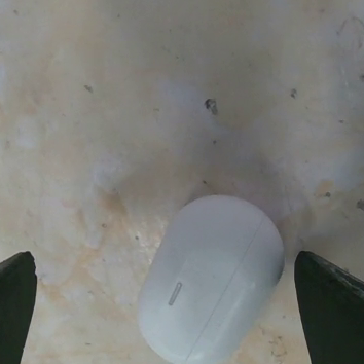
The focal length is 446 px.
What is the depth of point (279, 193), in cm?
14.6
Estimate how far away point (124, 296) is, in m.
0.183
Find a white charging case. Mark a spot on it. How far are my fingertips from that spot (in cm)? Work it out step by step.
Where the fingertips would meet: pixel (166, 261), depth ~ 14.9 cm
White charging case: pixel (212, 280), depth ~ 13.8 cm
Ahead = object depth - fingertip depth = 13.8 - 14.9 = -1.1 cm
Right of the fingertips ~ 1.5 cm
Down from the fingertips ~ 0.4 cm
Straight-line distance = sqrt(ahead**2 + right**2 + down**2) = sqrt((-1.1)**2 + 1.5**2 + 0.4**2) = 1.9 cm
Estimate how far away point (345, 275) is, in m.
0.130
